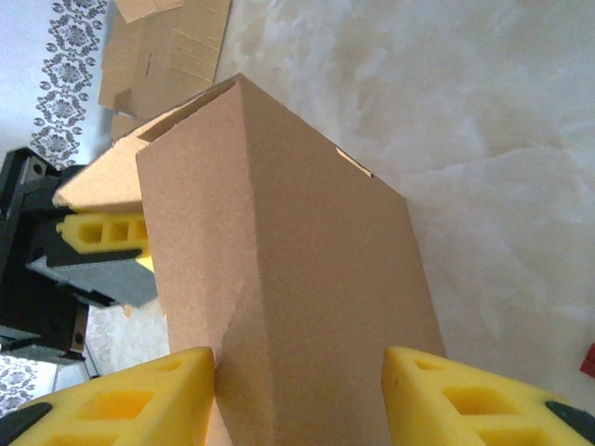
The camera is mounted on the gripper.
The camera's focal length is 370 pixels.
Query: camera-to-surface at (377, 71) minus camera-to-surface at (277, 348)? Report lengths in centimetres.
Result: about 15.9 cm
Query: Along the viewing direction, how far away is the paper box at pixel (279, 242)? Report lengths in centimetres.
Result: about 9.2 cm
Query: Is the camera more than 8.7 cm away from the surface at (490, 336)?
Result: yes
Query: What's the range from the camera to the surface at (231, 409)? Report lengths in centimetres.
Result: about 8.4 cm
